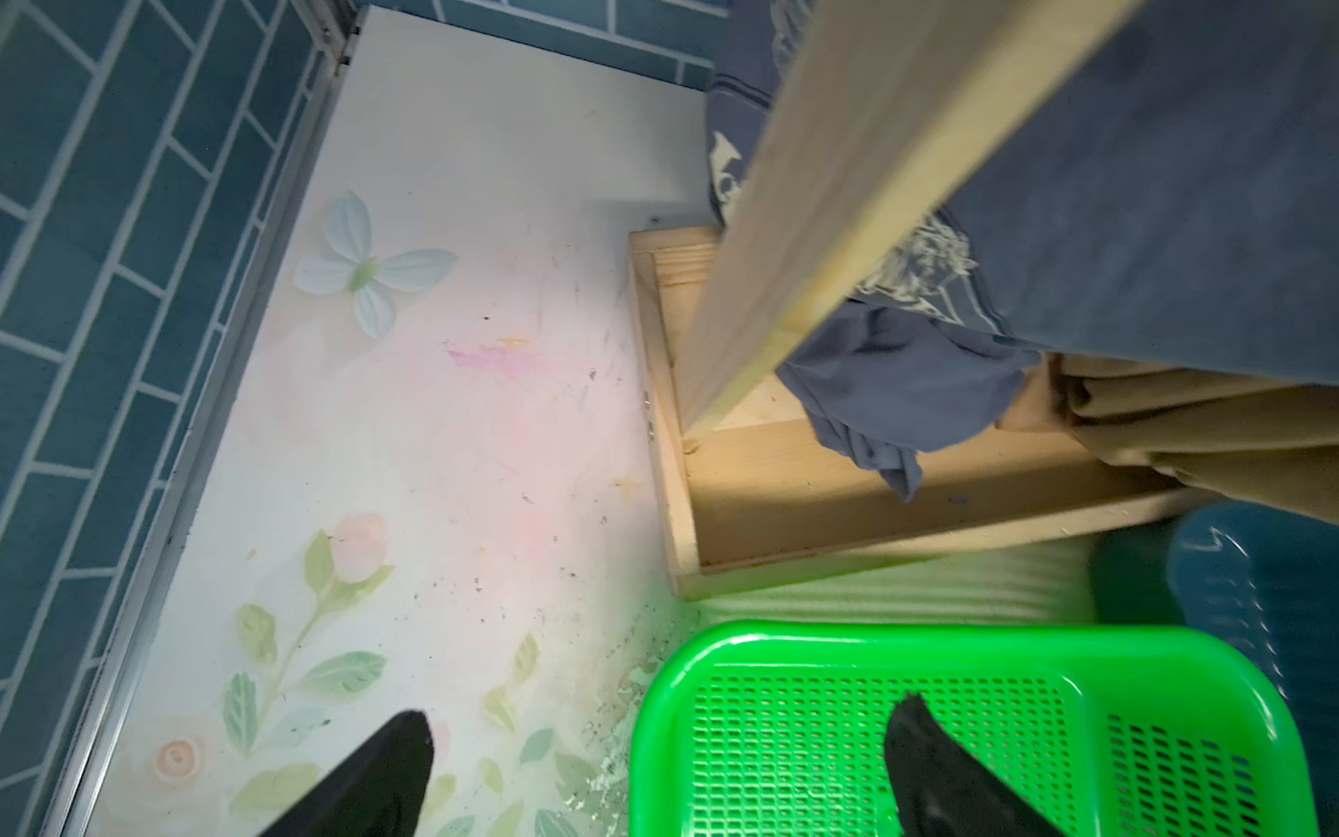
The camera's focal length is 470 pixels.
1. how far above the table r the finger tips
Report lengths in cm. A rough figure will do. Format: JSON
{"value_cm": 25}
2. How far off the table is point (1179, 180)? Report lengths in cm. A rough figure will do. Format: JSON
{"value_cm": 24}
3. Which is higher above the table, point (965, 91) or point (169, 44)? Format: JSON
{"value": "point (965, 91)"}
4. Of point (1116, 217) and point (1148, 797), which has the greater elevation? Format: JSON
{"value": "point (1116, 217)"}
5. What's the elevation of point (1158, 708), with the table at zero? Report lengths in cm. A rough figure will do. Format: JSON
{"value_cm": 5}
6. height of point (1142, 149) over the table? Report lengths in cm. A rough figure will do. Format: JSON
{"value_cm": 24}
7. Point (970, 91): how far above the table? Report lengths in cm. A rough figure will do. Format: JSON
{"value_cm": 30}
